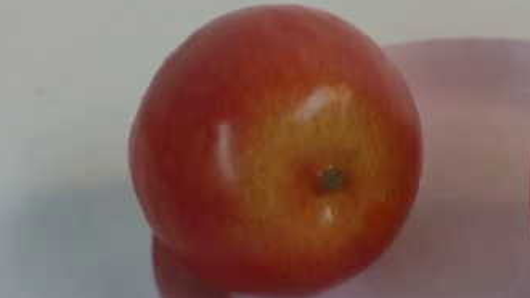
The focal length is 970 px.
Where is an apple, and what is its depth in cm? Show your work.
Location: (277, 133)
Endpoints: (130, 149), (421, 149)
Apparent size = 421 - 130 = 291 px
True size ≈ 7.3 cm
Distance = focal length × true size / apparent size = 970 × 7.3 / 291 = 24.3 cm
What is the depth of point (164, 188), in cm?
23.3
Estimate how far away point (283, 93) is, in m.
0.22
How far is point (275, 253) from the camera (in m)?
0.23
